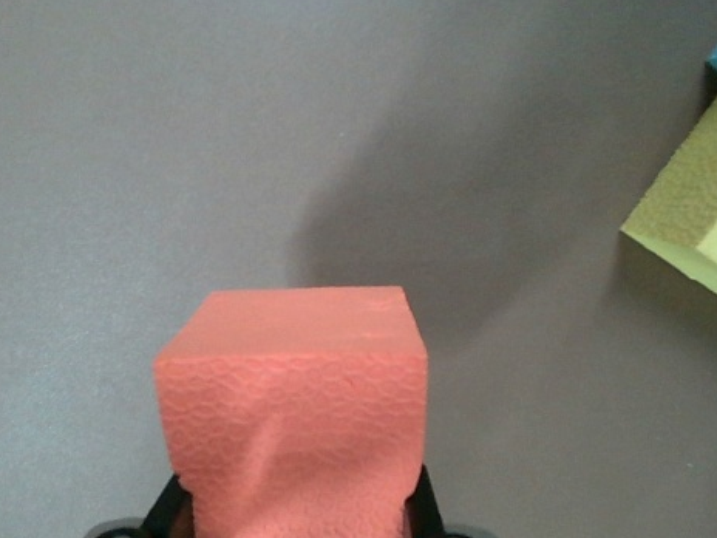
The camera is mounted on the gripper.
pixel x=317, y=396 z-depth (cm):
12.7
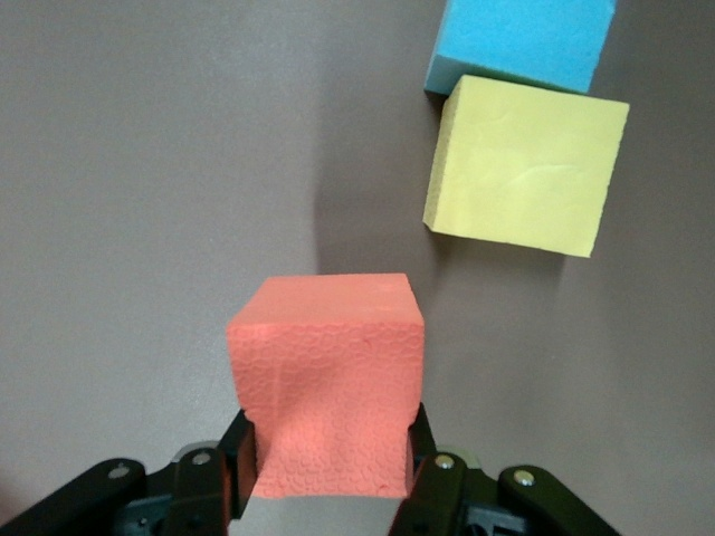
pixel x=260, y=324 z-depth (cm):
12.7
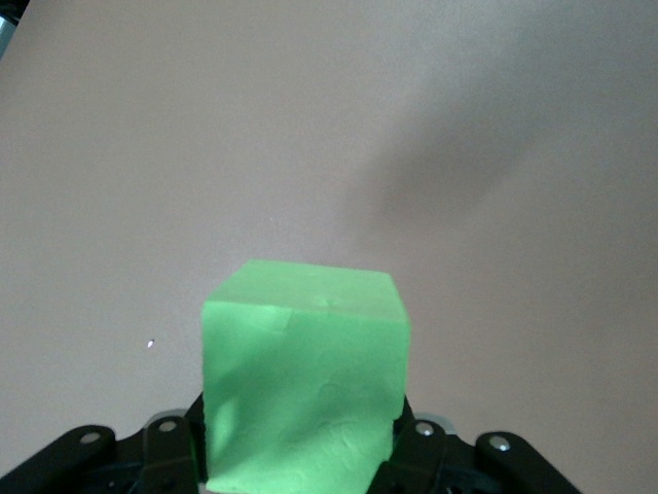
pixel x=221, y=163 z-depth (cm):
33.1
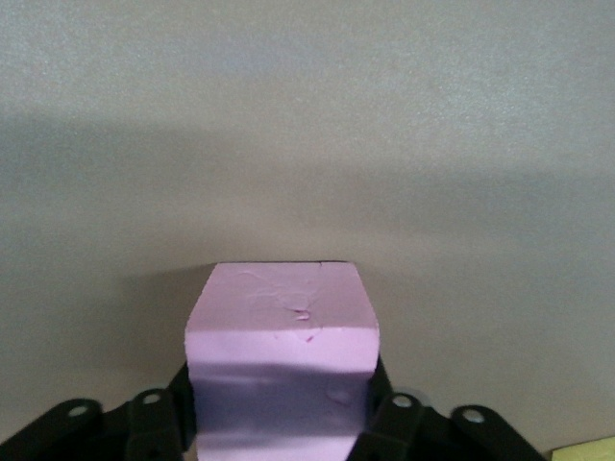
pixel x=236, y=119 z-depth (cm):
15.4
